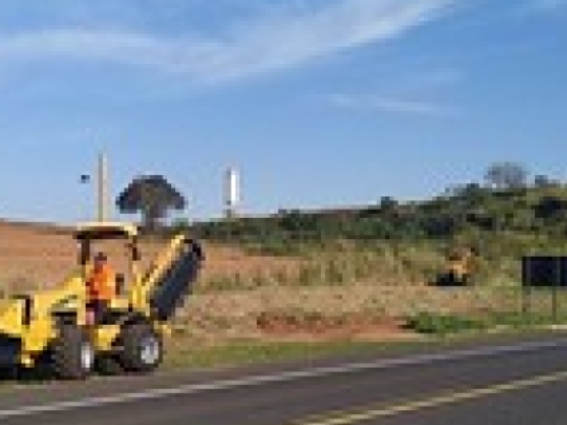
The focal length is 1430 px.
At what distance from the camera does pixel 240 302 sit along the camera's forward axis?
142 feet

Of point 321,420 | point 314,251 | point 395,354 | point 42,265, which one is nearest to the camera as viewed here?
point 321,420

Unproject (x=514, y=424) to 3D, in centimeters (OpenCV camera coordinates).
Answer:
(259, 239, 1615)

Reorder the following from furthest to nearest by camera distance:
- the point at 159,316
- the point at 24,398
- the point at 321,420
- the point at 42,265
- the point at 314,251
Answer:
the point at 314,251 → the point at 42,265 → the point at 159,316 → the point at 24,398 → the point at 321,420

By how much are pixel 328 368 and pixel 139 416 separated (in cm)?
927

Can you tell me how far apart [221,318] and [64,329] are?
659 inches

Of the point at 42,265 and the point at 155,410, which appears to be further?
the point at 42,265

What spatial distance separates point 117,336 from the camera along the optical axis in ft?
78.8

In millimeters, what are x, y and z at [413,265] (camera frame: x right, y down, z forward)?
(6602, 2688, 72746)

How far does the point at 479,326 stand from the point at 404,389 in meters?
22.3

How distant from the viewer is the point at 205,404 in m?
18.3

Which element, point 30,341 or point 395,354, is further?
point 395,354

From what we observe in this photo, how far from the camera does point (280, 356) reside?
97.1 ft

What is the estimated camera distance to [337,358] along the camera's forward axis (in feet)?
93.9

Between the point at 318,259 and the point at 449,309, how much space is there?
49.8 feet

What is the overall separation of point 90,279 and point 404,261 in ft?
164

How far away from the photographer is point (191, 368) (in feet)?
85.4

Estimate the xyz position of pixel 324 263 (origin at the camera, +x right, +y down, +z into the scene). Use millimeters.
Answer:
(1777, 2257, 62536)

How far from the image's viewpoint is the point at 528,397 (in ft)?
64.1

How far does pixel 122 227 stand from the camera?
2360 centimetres

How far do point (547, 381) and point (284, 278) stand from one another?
3507 cm

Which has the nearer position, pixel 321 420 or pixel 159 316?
pixel 321 420

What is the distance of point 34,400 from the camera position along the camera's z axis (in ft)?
62.1
